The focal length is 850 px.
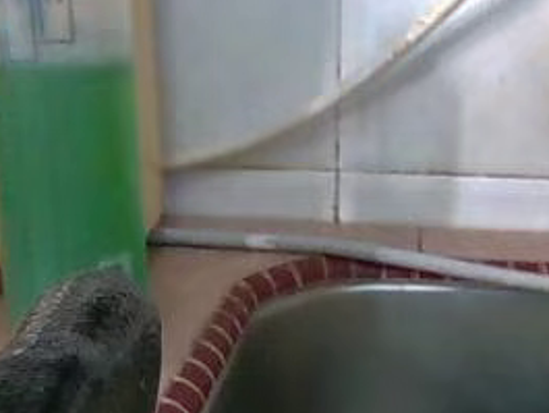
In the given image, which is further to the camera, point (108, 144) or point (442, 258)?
point (442, 258)

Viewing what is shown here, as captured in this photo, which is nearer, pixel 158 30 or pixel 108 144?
pixel 108 144

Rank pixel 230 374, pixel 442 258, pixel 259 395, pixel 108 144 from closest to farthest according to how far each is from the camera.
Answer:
1. pixel 108 144
2. pixel 230 374
3. pixel 259 395
4. pixel 442 258

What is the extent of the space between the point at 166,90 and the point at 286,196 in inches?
4.25

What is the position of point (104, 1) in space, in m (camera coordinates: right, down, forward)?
(-0.063, -0.076, 0.318)

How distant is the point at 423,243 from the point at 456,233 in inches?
1.34

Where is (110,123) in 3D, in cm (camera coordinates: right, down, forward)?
(-6.3, -3.1, 32.4)

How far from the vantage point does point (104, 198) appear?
32.7 cm

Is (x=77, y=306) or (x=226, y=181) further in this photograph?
(x=226, y=181)

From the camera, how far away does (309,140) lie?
0.568 m

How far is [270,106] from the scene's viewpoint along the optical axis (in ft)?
1.854

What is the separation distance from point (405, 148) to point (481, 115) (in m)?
0.055

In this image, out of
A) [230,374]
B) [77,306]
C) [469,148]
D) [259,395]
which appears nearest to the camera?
[77,306]

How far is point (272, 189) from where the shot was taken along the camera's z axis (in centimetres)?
58.0

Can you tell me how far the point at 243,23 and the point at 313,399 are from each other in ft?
0.811

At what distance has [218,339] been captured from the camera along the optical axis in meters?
0.402

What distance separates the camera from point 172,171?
22.95 inches

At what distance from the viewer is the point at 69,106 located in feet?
1.027

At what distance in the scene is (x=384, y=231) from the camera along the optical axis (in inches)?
21.99

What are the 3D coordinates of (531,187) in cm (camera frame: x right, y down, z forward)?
(17.2, -1.2, 55.3)

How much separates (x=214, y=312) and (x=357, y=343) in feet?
0.342

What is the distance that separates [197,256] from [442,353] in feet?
0.526

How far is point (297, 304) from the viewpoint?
47.0 cm
